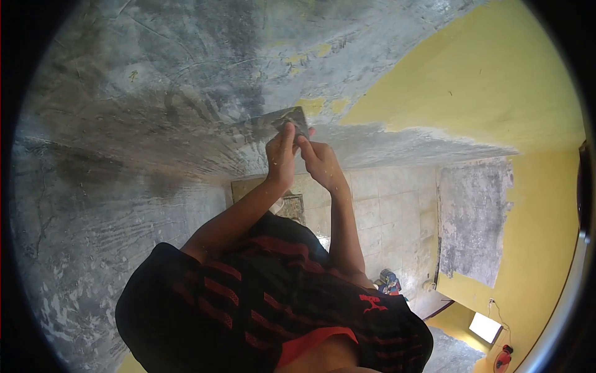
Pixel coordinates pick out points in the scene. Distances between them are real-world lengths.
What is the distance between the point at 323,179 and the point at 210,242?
272 millimetres

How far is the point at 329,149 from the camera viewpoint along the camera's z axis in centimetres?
40.2

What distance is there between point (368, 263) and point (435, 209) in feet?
4.761

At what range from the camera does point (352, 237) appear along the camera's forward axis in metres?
0.419

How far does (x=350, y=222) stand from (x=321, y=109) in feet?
0.835

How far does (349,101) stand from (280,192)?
23.8 cm

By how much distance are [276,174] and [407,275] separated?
10.061ft

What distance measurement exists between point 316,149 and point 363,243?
231.1 cm

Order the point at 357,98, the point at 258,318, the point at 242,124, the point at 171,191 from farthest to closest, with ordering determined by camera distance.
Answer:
the point at 171,191
the point at 242,124
the point at 357,98
the point at 258,318

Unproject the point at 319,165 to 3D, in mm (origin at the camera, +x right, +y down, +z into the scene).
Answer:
(37, -58, 389)

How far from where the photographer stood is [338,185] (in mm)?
396

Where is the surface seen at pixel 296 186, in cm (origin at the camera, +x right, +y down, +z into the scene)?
(-5.6, -8.7, 218.0)

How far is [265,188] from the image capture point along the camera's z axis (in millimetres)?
383

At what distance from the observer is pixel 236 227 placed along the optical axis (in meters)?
0.372

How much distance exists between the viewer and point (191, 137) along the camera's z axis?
17.35 inches

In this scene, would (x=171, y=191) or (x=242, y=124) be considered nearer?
(x=242, y=124)

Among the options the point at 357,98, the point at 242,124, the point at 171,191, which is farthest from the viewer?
the point at 171,191

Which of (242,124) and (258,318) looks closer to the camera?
(258,318)

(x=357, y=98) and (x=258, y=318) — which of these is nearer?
(x=258, y=318)

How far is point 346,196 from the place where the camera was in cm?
40.4

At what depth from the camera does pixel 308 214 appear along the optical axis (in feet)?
7.595

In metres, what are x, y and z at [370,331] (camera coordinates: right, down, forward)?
(0.084, 0.168, 0.178)

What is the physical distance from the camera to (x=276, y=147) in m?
0.387
